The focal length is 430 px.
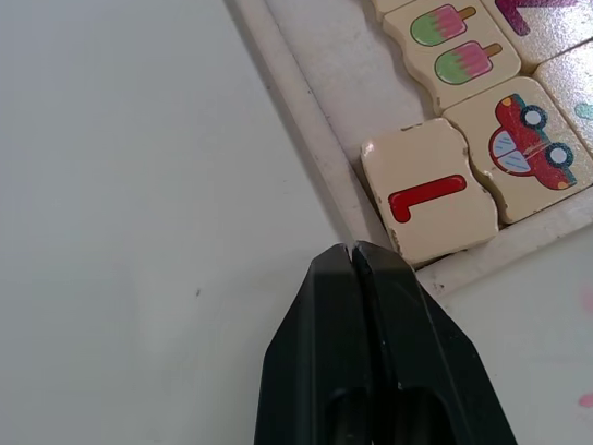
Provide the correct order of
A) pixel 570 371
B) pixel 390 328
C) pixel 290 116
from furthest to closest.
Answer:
pixel 290 116 > pixel 570 371 > pixel 390 328

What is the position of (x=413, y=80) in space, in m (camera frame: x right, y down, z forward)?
(0.033, -0.041, 0.120)

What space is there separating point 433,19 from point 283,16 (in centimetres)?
4.5

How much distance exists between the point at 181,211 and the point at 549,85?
10.8 cm

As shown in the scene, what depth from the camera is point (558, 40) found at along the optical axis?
11.6cm

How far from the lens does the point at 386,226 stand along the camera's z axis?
0.110m

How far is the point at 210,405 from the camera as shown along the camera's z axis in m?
0.109

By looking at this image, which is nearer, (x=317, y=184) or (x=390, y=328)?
(x=390, y=328)

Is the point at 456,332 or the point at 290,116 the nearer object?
the point at 456,332

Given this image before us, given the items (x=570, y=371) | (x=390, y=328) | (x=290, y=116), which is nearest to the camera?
(x=390, y=328)

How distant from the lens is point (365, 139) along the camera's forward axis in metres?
0.119

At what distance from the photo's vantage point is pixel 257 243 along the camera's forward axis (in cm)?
11.7

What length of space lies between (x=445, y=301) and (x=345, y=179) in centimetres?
4.1

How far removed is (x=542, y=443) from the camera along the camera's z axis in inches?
3.87

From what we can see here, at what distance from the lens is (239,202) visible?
4.73 inches

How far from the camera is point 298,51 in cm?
12.8

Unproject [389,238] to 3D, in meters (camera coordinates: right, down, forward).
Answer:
(0.024, 0.004, 0.111)

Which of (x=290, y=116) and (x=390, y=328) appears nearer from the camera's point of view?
(x=390, y=328)

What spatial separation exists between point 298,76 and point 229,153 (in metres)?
0.030

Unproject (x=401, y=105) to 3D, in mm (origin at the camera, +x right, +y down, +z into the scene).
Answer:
(30, -33, 120)

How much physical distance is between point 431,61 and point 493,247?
5.5 centimetres

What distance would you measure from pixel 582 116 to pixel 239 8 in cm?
10.5

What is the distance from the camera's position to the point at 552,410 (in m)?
0.100
